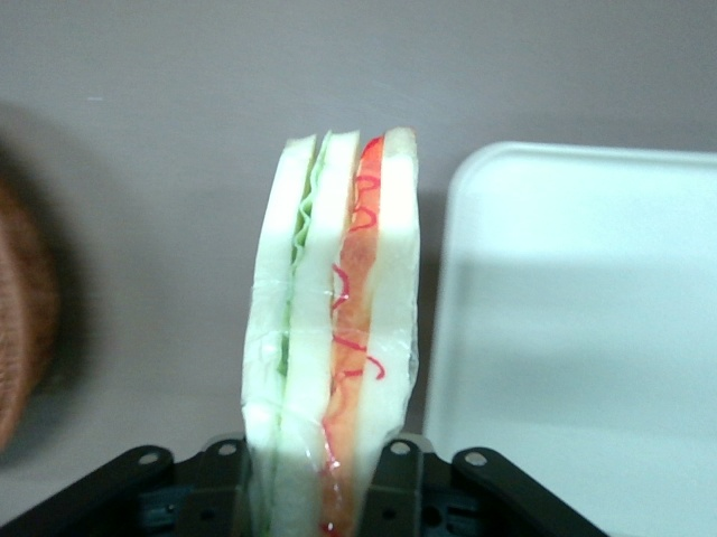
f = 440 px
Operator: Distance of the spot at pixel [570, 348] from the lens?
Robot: 27.2 centimetres.
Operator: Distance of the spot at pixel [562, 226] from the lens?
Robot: 26.0 centimetres.
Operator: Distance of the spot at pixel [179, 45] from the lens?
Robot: 27.6 centimetres.
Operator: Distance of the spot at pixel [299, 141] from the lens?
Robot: 15.2 centimetres.
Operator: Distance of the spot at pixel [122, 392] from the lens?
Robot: 32.5 centimetres.
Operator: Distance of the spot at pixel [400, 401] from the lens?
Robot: 11.5 centimetres.
